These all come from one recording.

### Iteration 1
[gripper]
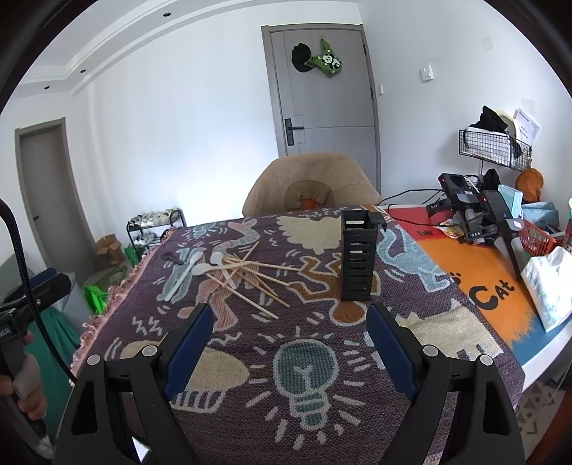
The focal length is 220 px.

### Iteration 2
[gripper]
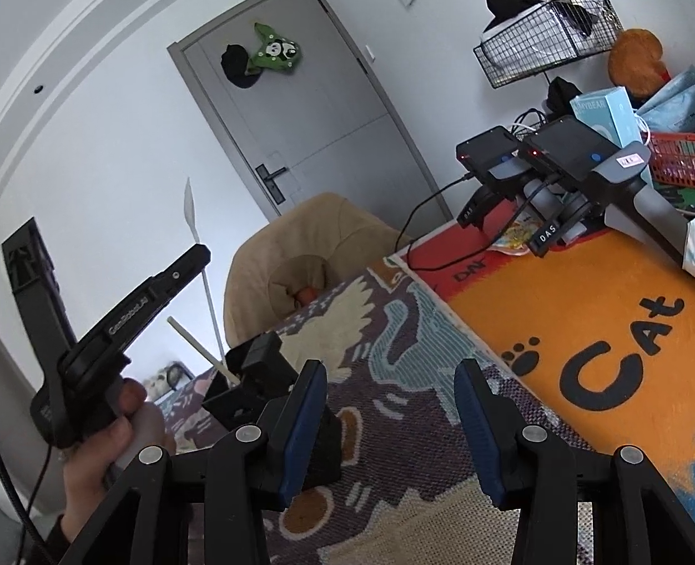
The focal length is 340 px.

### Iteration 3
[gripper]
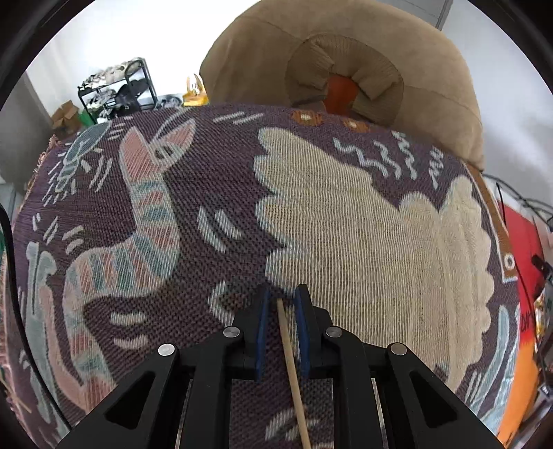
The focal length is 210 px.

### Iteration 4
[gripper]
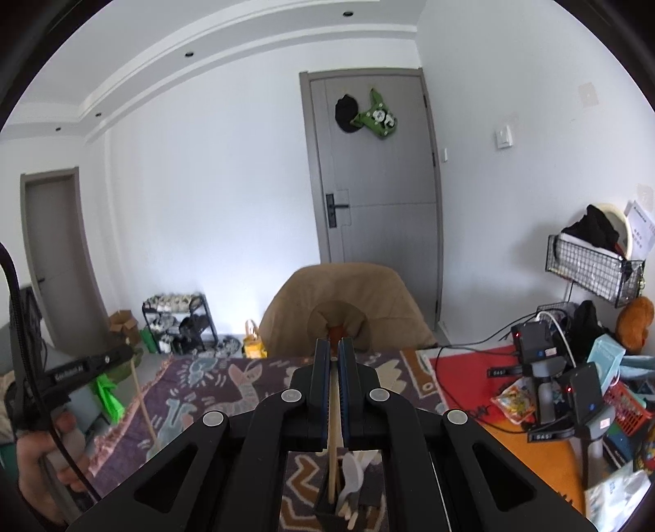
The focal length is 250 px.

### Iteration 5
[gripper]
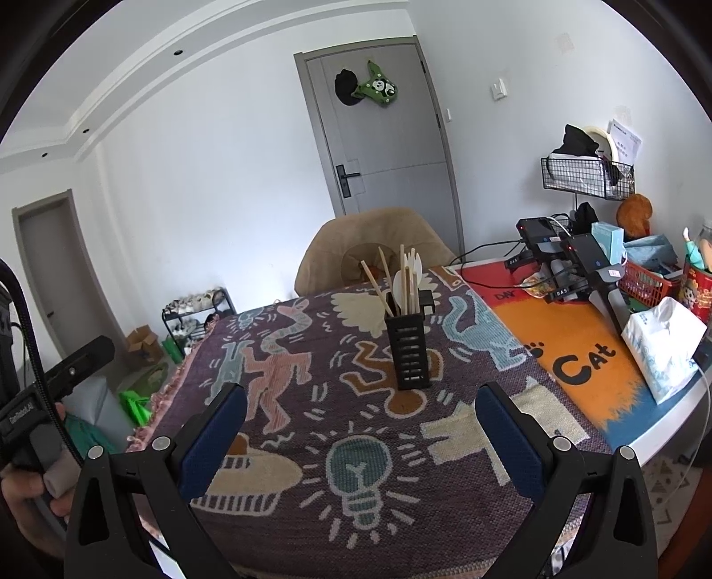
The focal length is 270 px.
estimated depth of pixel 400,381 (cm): 37
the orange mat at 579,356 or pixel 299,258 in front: orange mat at 579,356
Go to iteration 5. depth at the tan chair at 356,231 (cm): 93
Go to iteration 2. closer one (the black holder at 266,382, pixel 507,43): black holder at 266,382
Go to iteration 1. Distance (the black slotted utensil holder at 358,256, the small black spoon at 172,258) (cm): 47
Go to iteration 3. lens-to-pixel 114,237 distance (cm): 13
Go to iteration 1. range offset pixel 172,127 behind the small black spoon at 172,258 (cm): 104
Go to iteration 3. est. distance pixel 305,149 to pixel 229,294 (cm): 13
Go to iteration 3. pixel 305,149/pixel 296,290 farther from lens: pixel 305,149
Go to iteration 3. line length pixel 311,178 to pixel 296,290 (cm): 9
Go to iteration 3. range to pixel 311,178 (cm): 16
